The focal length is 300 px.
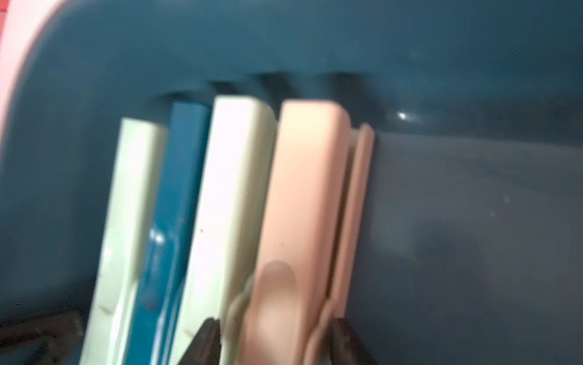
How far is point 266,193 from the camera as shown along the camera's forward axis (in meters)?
0.104

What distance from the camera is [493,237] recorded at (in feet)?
0.335

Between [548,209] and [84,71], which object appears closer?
[548,209]

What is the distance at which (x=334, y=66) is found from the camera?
97 millimetres

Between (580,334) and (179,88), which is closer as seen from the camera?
(580,334)

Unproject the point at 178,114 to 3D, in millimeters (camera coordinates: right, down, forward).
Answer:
(-45, -25, 114)

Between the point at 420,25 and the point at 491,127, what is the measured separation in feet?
0.158

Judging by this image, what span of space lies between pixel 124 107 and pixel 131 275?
74 mm

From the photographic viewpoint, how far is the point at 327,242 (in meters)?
0.088

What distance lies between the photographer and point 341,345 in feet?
0.275

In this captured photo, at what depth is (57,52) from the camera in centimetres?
10.8

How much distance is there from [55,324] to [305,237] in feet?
0.444

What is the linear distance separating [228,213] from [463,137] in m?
0.086

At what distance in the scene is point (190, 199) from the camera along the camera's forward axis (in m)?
0.111

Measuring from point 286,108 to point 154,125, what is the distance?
0.212 ft

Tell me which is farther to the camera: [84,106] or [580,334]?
[84,106]

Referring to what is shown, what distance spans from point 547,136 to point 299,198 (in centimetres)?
8.1

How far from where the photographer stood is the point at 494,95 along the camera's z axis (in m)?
0.095

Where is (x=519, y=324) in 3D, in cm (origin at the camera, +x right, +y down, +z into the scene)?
(7.1, 4.1, 9.8)

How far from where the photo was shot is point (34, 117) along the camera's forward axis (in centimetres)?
11.8

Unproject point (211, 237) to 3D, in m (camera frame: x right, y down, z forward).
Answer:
(-0.027, 0.017, 0.100)
